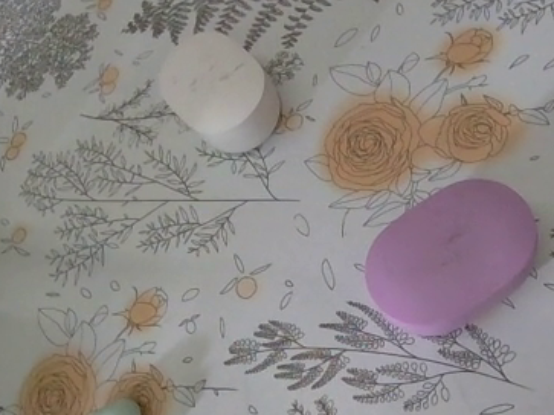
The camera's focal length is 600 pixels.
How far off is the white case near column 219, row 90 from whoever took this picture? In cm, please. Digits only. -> 25.4
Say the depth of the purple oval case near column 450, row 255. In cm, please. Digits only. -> 18.9
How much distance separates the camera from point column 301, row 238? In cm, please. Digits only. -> 24.2
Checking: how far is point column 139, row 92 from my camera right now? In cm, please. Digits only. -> 31.1
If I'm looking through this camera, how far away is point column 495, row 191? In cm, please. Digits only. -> 19.2
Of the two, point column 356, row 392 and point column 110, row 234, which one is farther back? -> point column 110, row 234
